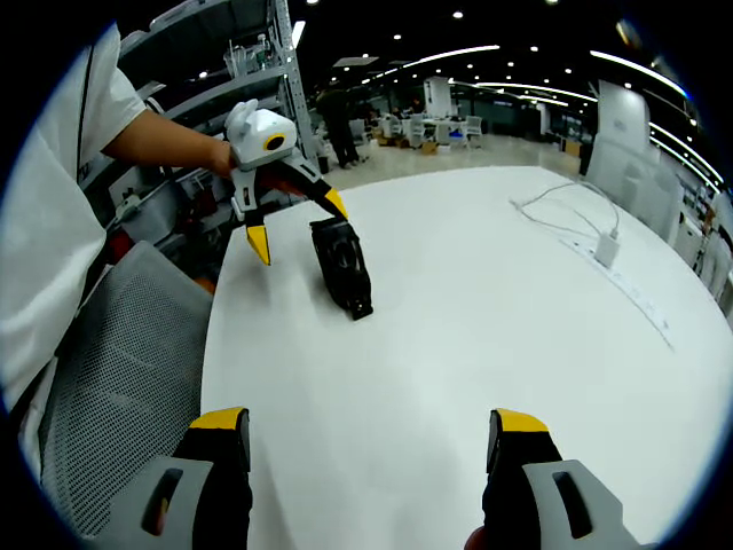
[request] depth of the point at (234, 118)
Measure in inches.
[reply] Looks like 7.6 in.
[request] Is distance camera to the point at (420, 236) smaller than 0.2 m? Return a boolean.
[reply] False
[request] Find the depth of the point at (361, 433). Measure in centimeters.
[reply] Roughly 16.2 cm.
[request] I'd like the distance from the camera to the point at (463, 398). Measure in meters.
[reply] It's roughly 0.171 m from the lens.
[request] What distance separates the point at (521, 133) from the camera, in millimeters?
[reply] I'd say 3691 mm.
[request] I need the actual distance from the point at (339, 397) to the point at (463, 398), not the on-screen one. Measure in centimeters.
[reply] approx 10.1 cm
